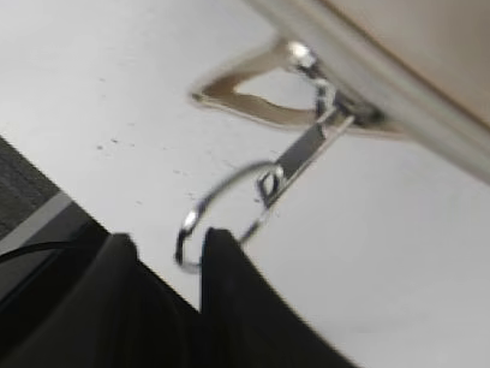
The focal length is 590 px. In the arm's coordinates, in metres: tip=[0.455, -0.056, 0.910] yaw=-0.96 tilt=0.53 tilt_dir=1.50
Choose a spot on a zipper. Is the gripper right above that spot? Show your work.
Zipper: pixel (322, 120)
Where the gripper would land: (299, 185)
Error right in the image ~ 0.008 m
Error up in the image ~ 0.027 m
Image right, in the arm's axes = (cos(yaw), sin(yaw)) = (cos(-0.96), sin(-0.96)) = (0.574, -0.819)
Image up, in the arm's axes = (-sin(yaw), cos(yaw)) = (0.819, 0.574)
Move = error right * image right + error up * image up = 0.008 * (0.574, -0.819) + 0.027 * (0.819, 0.574) = (0.027, 0.009) m
Goal = tip + move = (0.455, -0.056) + (0.027, 0.009) = (0.482, -0.047) m
Distance to move = sqrt(0.027**2 + 0.009**2) = 0.028 m
Lined up (within 0.02 m)? 0.028 >= 0.02, so no
